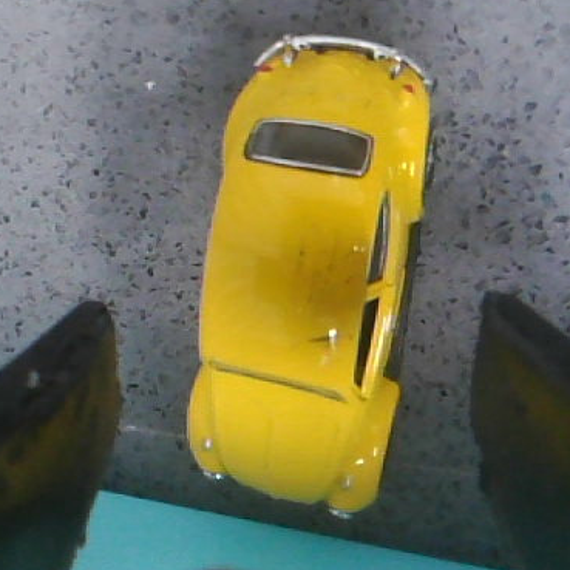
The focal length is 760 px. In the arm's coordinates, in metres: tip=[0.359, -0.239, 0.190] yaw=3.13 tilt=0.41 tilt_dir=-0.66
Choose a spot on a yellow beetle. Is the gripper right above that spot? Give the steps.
Yellow beetle: at (320, 204)
Spot straight below the gripper: (329, 335)
Error right in the image ≈ -0.003 m
Error up in the image ≈ 0.025 m
Image right, in the arm's axes = (cos(yaw), sin(yaw)) = (cos(3.13), sin(3.13)) = (-1.000, 0.012)
Image up, in the arm's axes = (-sin(yaw), cos(yaw)) = (-0.012, -1.000)
Move = error right × image right + error up × image up = -0.003 × (-1.000, 0.012) + 0.025 × (-0.012, -1.000) = (0.003, -0.025) m
Goal = tip + move = (0.359, -0.239) + (0.003, -0.025) = (0.362, -0.264) m
Distance to move = √(0.003² + (-0.025)²) = 0.025 m
Lined up (within 0.02 m)? 0.025 ≥ 0.02, so no
